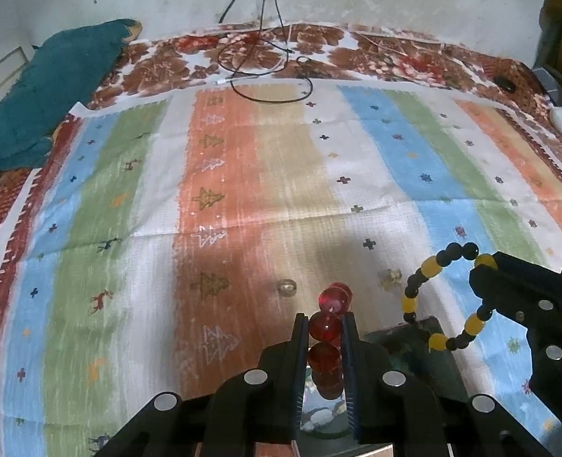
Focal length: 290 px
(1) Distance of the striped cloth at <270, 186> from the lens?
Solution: The striped cloth at <270, 186> lies at roughly 15.8 inches from the camera.
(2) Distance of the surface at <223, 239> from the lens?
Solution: The surface at <223, 239> lies at roughly 13.5 inches from the camera.
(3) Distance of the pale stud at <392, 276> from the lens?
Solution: The pale stud at <392, 276> lies at roughly 12.2 inches from the camera.
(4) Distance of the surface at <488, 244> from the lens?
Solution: The surface at <488, 244> lies at roughly 13.5 inches from the camera.
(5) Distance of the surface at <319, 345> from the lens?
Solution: The surface at <319, 345> lies at roughly 4.5 inches from the camera.
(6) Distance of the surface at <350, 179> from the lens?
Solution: The surface at <350, 179> lies at roughly 16.2 inches from the camera.
